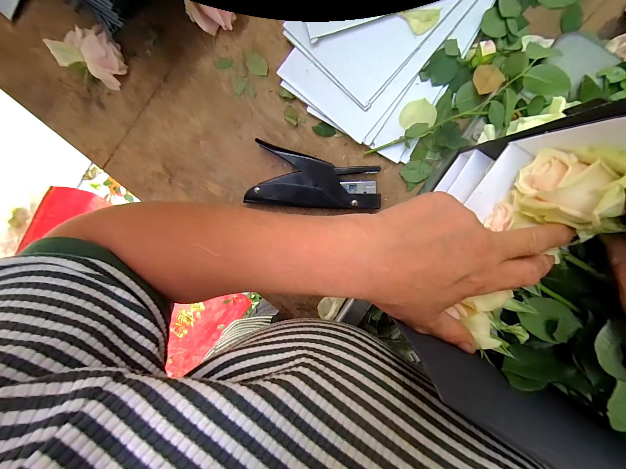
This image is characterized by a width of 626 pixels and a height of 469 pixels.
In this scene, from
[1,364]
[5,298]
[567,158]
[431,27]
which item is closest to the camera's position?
[1,364]

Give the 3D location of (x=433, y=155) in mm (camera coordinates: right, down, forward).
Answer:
(141, -93, 320)

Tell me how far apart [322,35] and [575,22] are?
26.7 cm

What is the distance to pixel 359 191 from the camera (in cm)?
30.7

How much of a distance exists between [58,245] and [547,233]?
309 mm

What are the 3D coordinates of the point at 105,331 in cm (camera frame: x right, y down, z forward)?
(-10.8, 5.1, 14.3)

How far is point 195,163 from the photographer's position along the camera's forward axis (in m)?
0.327

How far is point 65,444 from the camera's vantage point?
8.8 cm

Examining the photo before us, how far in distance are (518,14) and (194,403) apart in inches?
17.25

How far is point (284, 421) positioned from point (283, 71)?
0.317 meters

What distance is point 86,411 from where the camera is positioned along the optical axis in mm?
96

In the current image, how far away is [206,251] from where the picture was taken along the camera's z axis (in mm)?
179

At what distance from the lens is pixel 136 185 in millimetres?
334

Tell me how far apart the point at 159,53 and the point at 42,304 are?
0.298 meters

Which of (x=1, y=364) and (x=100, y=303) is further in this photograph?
(x=100, y=303)

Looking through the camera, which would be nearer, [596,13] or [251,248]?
[251,248]

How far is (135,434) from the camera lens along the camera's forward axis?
0.325 feet

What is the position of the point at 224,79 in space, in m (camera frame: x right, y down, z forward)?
(-0.101, -0.177, 0.310)

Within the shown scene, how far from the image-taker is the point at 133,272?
6.93 inches

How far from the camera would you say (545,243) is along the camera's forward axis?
180 millimetres

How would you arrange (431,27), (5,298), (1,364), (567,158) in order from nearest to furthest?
(1,364) → (5,298) → (567,158) → (431,27)

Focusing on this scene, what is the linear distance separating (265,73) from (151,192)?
7.76 inches

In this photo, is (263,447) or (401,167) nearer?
(263,447)
